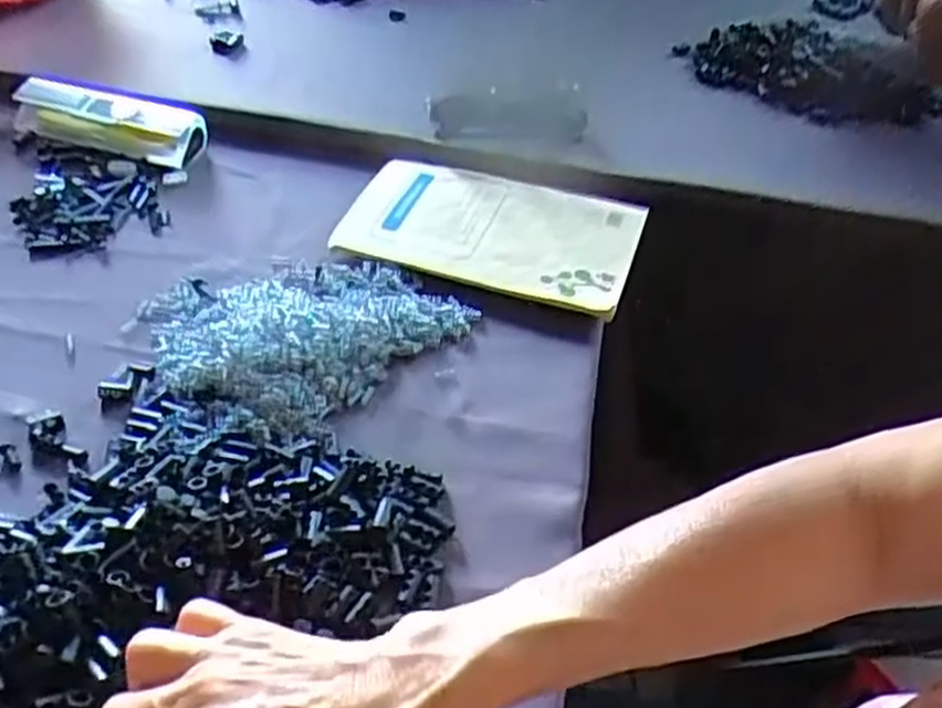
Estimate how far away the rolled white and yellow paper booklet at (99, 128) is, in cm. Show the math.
Edge pixels: (12, 99), (206, 146)
Physical span ≈ 15.9 cm
Span in pixels = sqrt((206 - 12)^2 + (146 - 99)^2) = 200 px
Focal length ≈ 840 px
Distance = focal length * physical span / span in pixels = 840 * 15.9 / 200 = 66.8 cm
